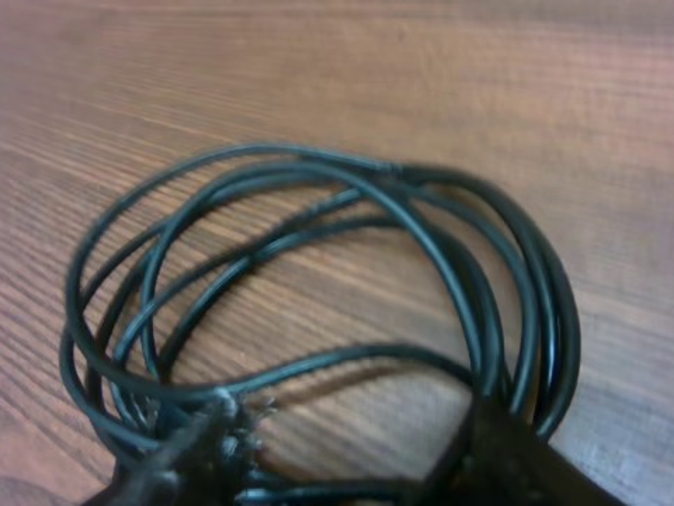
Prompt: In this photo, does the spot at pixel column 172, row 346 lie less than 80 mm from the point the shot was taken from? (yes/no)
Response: No.

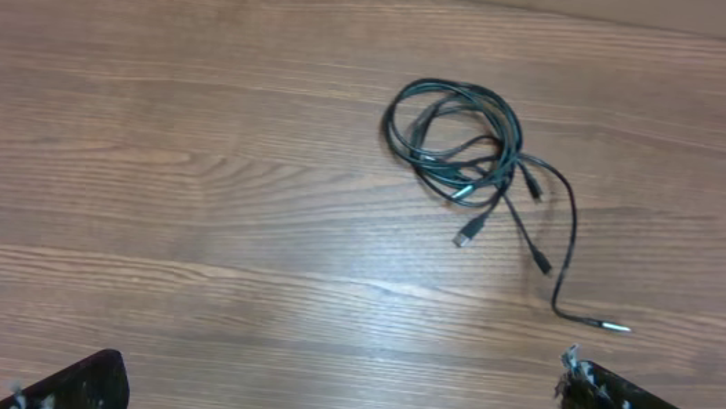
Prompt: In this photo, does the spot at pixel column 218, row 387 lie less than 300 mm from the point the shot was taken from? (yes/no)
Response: No.

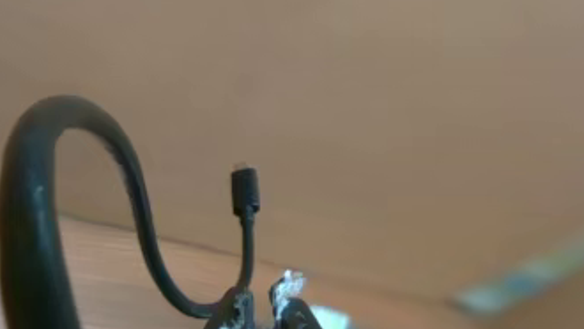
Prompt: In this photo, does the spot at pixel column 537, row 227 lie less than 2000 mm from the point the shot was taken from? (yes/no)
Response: Yes.

